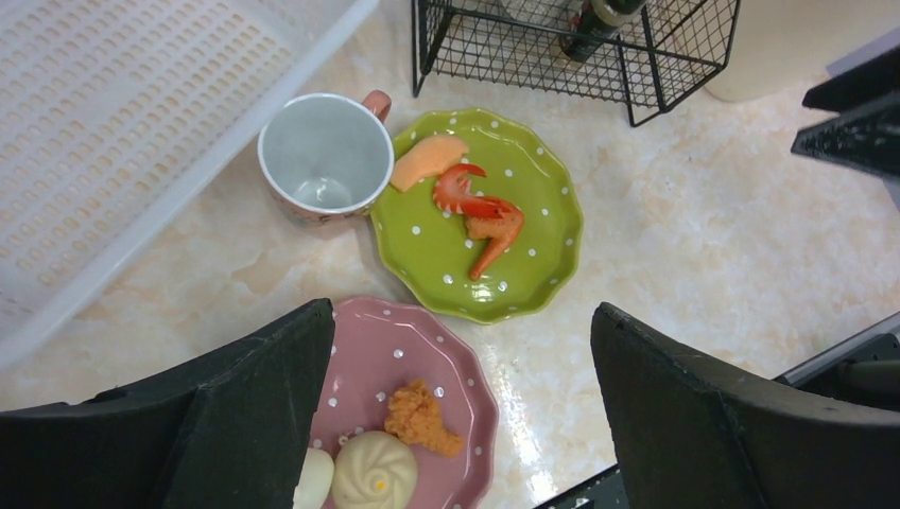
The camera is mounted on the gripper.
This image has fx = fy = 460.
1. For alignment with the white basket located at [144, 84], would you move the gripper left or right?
Left.
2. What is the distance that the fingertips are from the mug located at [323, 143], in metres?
About 0.233m.
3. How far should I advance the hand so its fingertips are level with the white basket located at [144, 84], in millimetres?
About 250mm.
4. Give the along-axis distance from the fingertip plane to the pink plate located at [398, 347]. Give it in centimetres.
About 9.4cm.
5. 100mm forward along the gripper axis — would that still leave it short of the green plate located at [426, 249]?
Yes.
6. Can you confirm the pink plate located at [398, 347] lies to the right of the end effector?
No.
